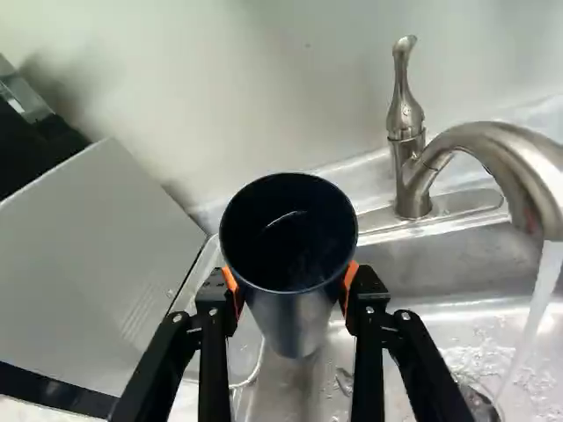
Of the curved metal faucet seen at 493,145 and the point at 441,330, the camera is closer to the curved metal faucet seen at 493,145.
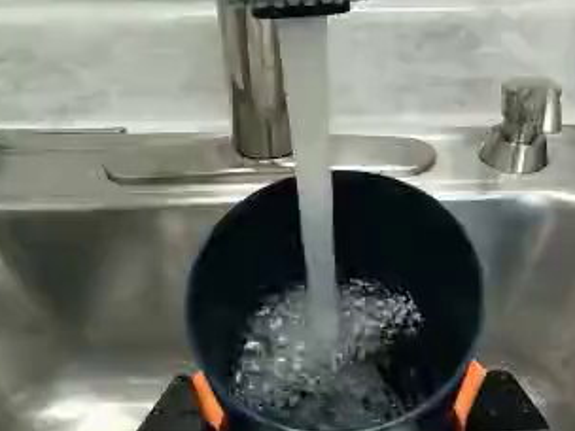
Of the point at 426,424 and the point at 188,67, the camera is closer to the point at 426,424.
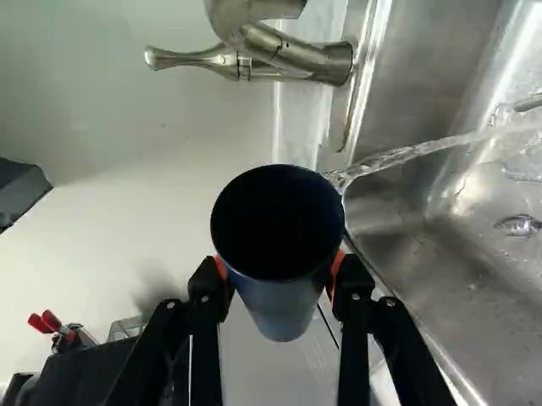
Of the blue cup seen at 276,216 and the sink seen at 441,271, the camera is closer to the blue cup.
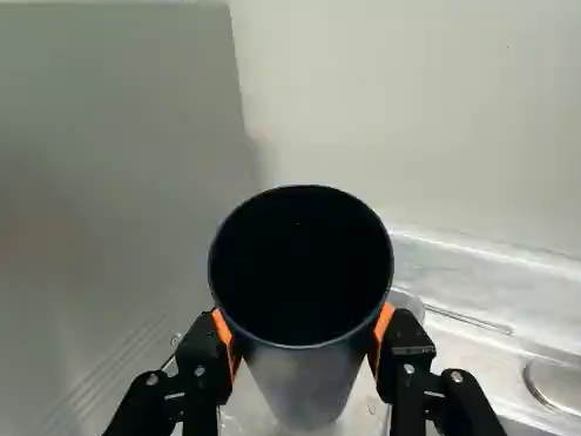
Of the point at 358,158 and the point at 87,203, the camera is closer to the point at 87,203.
